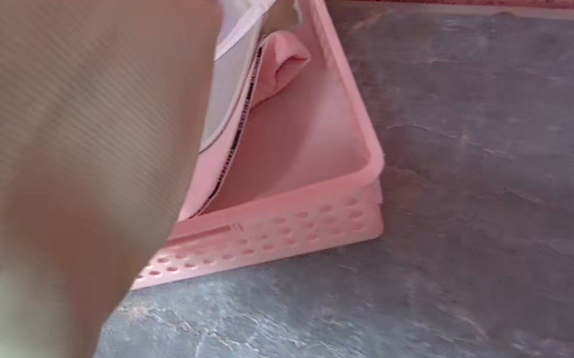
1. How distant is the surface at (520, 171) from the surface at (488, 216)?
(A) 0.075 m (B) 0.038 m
B
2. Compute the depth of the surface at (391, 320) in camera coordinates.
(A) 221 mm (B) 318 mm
B
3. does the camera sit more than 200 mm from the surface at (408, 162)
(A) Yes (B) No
A
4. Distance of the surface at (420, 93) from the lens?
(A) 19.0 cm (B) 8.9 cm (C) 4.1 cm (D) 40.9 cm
D
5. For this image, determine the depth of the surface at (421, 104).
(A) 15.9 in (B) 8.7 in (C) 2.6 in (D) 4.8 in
A
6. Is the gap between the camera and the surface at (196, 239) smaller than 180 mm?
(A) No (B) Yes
A
